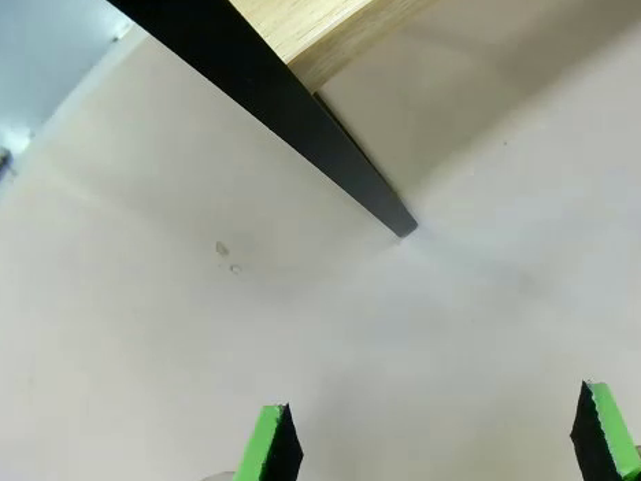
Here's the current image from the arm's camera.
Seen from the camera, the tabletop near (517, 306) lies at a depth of 22 centimeters.
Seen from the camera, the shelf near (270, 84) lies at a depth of 10 centimeters.
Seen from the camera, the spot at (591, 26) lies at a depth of 23 centimeters.
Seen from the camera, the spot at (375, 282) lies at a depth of 24 centimeters.
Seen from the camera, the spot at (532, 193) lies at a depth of 23 centimeters.
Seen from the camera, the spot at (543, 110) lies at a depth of 23 centimeters.
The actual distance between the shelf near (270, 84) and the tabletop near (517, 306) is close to 17 centimeters.
